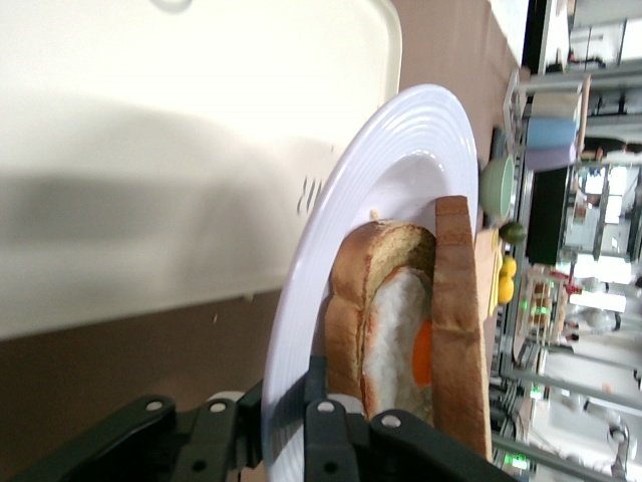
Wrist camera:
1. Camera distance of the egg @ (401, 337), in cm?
approximately 18.7 centimeters
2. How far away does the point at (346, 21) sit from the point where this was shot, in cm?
approximately 33.7 centimeters
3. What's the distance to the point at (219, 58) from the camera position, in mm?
approximately 230 millimeters
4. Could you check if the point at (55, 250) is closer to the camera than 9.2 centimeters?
no
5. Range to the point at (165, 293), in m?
approximately 0.215 meters
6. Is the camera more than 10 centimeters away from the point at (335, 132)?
yes
